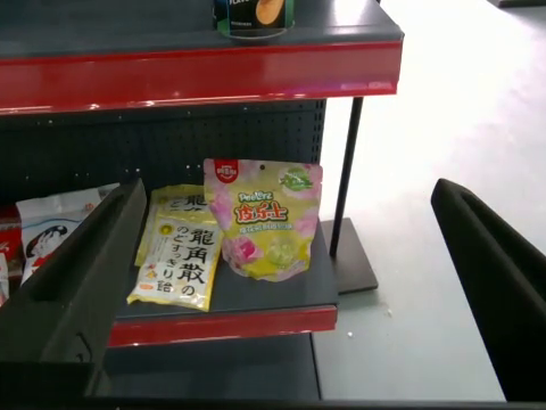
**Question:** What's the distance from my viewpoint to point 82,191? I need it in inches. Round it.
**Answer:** approx. 27 inches

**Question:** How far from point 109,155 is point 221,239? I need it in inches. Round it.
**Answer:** approx. 11 inches

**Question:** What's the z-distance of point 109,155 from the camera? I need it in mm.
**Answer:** approx. 716 millimeters

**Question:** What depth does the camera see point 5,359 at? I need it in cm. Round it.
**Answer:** approx. 6 centimeters

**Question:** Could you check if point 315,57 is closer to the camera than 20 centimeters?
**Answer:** no

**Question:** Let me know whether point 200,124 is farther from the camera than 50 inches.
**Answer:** no

